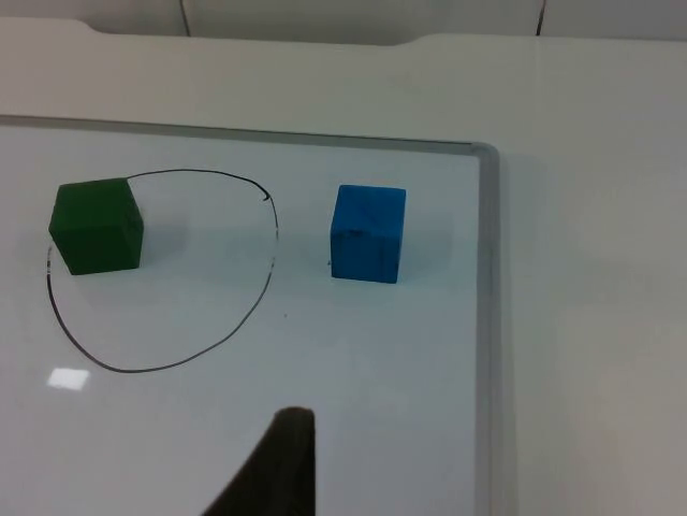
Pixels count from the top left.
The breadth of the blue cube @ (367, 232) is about 4.9cm.
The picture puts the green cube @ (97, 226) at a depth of 45.7cm.
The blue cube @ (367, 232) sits 44.2cm from the camera.
